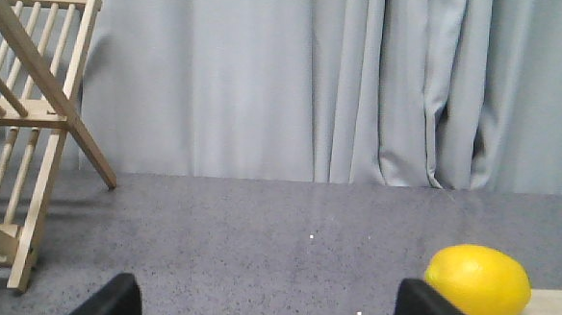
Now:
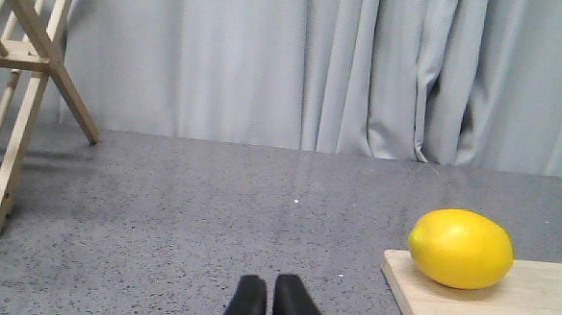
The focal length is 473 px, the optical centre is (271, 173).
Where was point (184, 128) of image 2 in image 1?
[199, 166]
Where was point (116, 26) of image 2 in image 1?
[130, 75]
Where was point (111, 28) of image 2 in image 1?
[125, 77]
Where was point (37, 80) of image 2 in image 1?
[56, 136]
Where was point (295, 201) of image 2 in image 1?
[311, 236]
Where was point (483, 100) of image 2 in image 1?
[493, 124]
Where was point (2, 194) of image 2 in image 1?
[27, 249]
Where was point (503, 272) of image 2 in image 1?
[522, 306]
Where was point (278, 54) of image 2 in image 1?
[287, 91]
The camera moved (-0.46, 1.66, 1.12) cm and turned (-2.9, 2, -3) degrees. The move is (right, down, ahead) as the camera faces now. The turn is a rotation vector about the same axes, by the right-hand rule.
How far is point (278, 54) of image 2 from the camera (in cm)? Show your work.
Match in image 1: (287, 91)
Lens distortion: small
Corrected for the turn = (287, 91) rotated by (2.9, -2, 3) degrees = (276, 67)
Shift in y = 67 − 54 = 13 px
Pixels from centre = 67 − 173 = -106 px
Depth = (focal length × move down − pixels from centre × move ahead) / shift = (473 × 1.66 − (-106) × 1.12) / 13 = (785.18 − (-118.72)) / 13 = 903.9 / 13 = 69.5 cm
